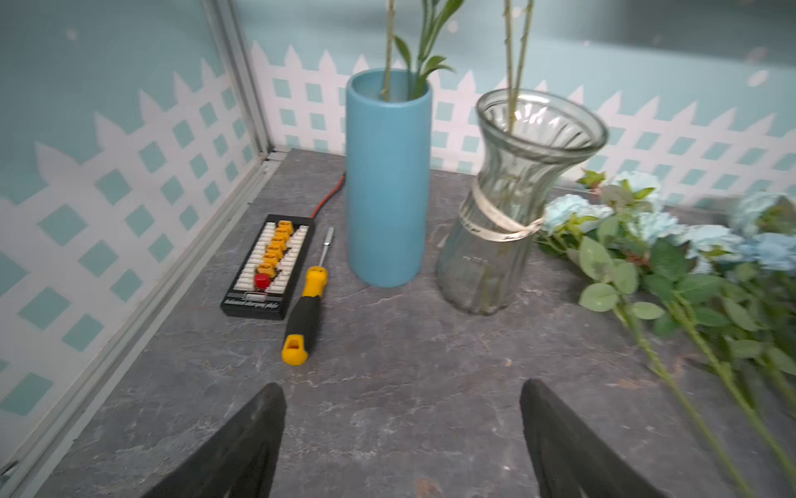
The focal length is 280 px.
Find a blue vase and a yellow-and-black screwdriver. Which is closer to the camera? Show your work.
Blue vase: pixel (387, 181), depth ≈ 24.3 cm
Yellow-and-black screwdriver: pixel (304, 310), depth ≈ 29.6 cm
Depths: 24.3 < 29.6
Answer: blue vase
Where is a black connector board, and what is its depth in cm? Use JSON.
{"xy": [266, 267], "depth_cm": 33.2}
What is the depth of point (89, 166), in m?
0.294
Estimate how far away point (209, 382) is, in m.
0.272
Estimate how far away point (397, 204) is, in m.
0.262
